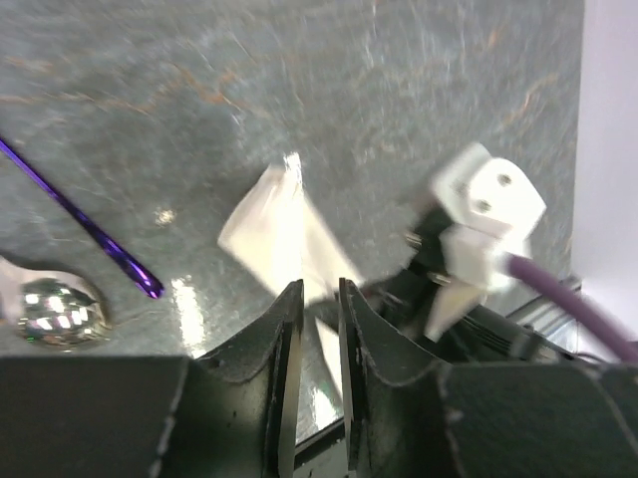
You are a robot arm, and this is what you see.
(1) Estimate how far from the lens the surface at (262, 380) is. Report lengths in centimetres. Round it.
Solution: 7
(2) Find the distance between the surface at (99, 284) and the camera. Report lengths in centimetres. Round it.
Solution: 24
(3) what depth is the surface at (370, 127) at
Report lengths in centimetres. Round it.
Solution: 36
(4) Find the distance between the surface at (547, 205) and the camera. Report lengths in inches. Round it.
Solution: 24
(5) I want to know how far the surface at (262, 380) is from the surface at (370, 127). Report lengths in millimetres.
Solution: 316
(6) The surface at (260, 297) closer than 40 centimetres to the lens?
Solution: Yep
